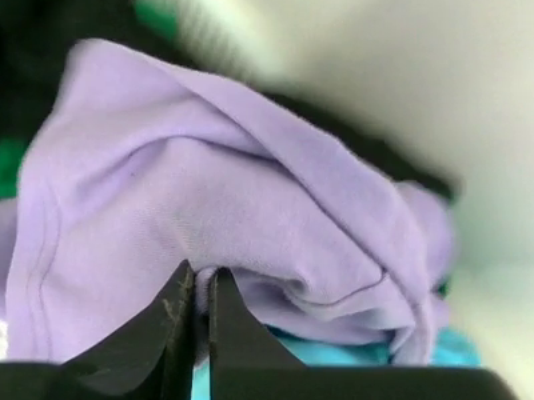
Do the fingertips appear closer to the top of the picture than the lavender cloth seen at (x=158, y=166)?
no
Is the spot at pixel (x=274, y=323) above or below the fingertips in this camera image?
below
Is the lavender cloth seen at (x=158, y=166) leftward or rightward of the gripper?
left
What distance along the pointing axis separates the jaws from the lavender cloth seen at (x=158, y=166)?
1.3 in
